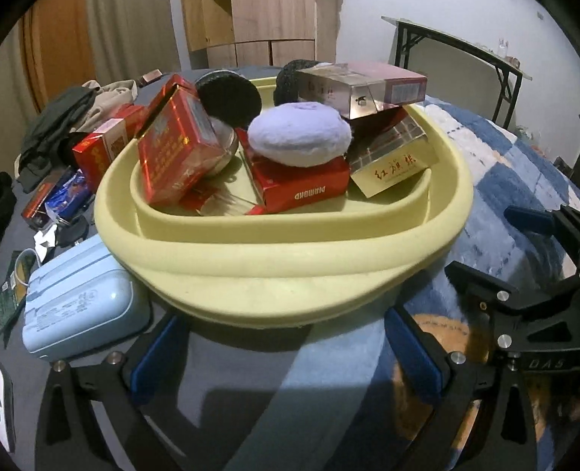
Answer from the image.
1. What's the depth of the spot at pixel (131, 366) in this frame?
2.3 inches
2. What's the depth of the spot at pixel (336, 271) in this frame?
3.0 inches
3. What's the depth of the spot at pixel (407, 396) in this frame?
3.1 inches
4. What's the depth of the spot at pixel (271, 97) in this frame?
9.5 inches
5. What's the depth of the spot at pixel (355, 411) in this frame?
3.1 inches
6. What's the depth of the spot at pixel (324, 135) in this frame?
4.4 inches
